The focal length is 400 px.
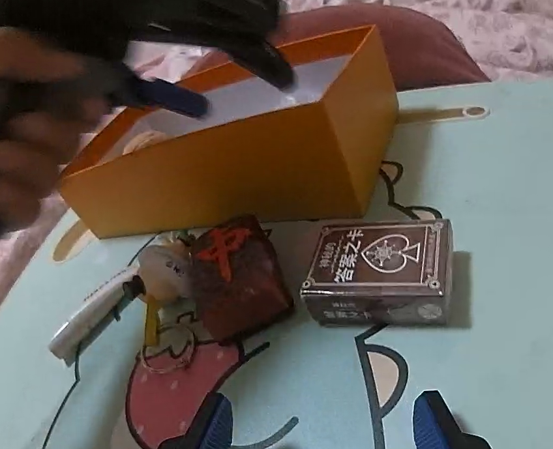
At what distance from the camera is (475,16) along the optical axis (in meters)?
0.511

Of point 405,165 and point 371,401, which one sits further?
point 405,165

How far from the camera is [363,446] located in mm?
114

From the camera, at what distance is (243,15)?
0.520 ft

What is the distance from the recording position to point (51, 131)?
0.449 ft

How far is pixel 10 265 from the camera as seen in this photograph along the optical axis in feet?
1.487

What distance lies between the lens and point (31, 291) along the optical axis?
0.319m

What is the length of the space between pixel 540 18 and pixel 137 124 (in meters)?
0.667

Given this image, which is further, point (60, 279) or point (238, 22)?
point (60, 279)

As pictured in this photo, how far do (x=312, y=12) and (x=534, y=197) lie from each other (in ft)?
0.953

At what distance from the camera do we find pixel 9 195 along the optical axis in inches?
4.93

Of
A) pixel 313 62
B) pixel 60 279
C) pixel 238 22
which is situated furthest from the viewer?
pixel 60 279

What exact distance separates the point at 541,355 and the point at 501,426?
3.0cm

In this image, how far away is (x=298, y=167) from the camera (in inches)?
7.57

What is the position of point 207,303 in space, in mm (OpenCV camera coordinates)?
(-29, 32, 163)

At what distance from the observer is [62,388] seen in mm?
199

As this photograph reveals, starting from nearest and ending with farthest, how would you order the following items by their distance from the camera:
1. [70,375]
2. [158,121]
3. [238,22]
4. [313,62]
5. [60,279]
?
[238,22], [70,375], [313,62], [60,279], [158,121]

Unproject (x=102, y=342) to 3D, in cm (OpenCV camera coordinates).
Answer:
(-10.4, 6.5, 21.4)

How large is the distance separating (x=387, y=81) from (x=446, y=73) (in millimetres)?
81

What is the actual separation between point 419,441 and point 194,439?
6.5 centimetres

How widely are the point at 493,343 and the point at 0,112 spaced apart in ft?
0.653

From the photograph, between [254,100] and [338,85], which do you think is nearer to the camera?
[338,85]

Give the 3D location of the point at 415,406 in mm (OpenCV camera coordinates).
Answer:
(41, 53, 105)
